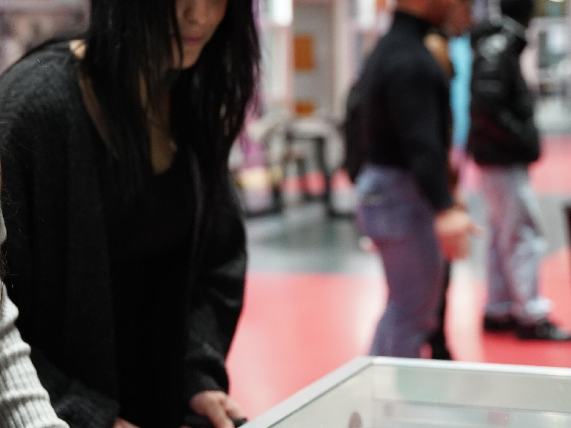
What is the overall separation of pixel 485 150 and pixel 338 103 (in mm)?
11092

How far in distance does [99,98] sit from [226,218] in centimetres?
39

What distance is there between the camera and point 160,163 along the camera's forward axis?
5.90 ft

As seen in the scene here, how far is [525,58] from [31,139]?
47.9 feet

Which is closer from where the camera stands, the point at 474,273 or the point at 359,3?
the point at 474,273

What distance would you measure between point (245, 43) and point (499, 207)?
11.6 feet

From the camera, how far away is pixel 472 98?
513 centimetres

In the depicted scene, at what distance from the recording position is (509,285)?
17.4 feet

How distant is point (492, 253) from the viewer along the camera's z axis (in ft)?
17.3

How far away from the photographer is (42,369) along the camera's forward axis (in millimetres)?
1560

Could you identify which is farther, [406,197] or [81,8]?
[81,8]

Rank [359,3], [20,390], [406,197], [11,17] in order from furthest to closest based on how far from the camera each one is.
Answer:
[359,3]
[11,17]
[406,197]
[20,390]

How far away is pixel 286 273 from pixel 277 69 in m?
8.88

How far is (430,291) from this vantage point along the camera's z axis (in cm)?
372

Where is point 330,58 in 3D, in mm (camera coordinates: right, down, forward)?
(723, -2517, 16507)

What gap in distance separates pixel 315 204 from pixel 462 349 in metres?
5.72

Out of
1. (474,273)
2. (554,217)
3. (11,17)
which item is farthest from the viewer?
(554,217)

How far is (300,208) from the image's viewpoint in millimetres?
10451

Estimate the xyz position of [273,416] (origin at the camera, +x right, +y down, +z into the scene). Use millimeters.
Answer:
(-17, 278, 1393)

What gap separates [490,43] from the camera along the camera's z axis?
16.5 ft

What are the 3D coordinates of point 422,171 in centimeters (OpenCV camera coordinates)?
(47, -15, 355)

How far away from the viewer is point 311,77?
16.6 m

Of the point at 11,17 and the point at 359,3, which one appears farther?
the point at 359,3
